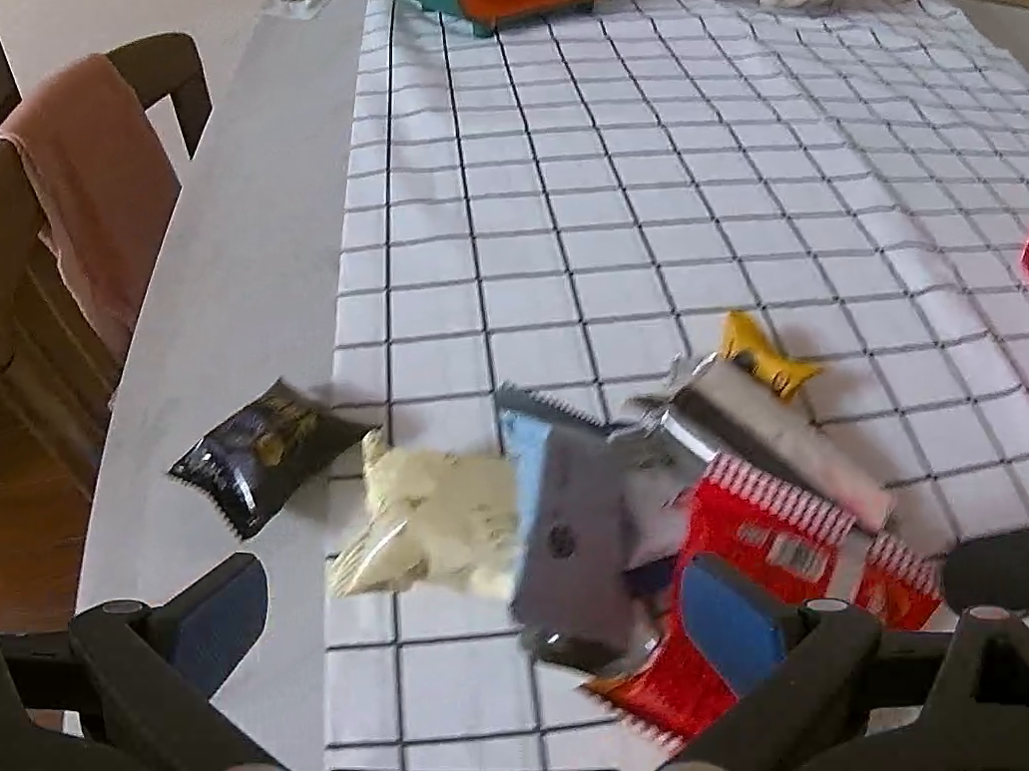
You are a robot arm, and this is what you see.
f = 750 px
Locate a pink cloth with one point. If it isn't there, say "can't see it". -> column 83, row 199
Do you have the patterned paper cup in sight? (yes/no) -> no
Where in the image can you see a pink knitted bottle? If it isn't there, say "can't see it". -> can't see it
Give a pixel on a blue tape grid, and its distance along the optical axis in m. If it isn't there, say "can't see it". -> can't see it
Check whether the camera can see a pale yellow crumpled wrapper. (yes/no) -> yes
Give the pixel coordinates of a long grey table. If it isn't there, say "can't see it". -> column 245, row 199
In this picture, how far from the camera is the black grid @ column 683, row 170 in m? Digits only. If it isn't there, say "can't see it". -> 0.456
